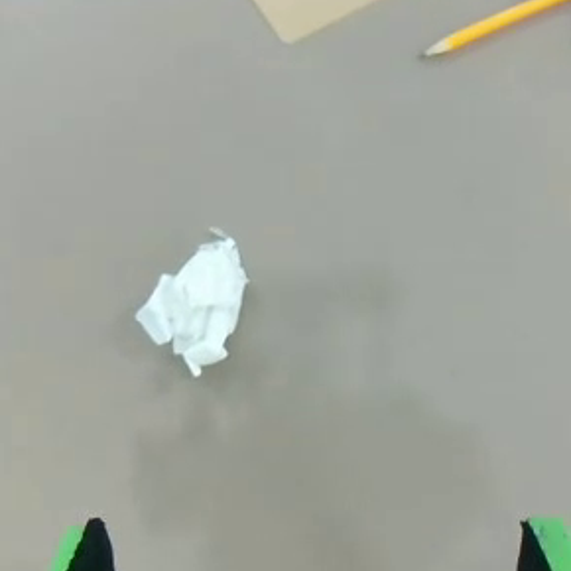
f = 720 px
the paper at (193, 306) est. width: 4.9 cm.
